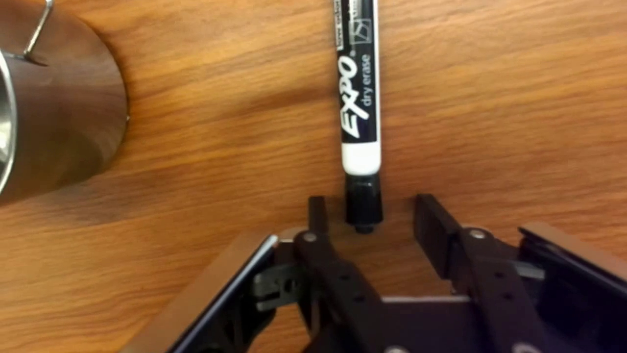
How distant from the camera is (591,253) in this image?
109 millimetres

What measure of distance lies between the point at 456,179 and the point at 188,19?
0.498ft

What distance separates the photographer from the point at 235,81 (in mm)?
179

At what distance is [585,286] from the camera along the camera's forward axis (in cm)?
10.3

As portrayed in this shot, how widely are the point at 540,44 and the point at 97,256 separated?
255 millimetres

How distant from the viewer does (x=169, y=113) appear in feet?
0.614

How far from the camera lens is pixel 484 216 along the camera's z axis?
17.6 centimetres

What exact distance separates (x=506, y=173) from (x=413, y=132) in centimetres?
4.8

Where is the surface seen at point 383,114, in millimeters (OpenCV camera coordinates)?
(33, -30, 173)

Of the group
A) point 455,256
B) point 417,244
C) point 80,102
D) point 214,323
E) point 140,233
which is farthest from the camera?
point 140,233

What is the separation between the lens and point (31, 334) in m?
0.230

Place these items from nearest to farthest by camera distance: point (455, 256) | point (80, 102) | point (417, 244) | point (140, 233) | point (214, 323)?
point (214, 323) → point (455, 256) → point (80, 102) → point (417, 244) → point (140, 233)

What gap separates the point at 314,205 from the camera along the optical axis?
162mm

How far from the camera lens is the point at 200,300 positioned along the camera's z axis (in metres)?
0.094

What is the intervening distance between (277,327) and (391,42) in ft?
0.426

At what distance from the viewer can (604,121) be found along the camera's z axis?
6.30 inches

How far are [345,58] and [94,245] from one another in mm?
177

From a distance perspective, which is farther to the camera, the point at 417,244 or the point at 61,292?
the point at 61,292

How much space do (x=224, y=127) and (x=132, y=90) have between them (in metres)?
0.052

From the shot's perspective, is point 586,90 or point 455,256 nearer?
point 455,256

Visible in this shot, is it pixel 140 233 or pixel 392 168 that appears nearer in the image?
pixel 392 168

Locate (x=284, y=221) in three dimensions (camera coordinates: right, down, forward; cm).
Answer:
(-1.6, 2.3, 19.1)

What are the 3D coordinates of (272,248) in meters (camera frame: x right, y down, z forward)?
(-0.014, 0.024, 0.119)
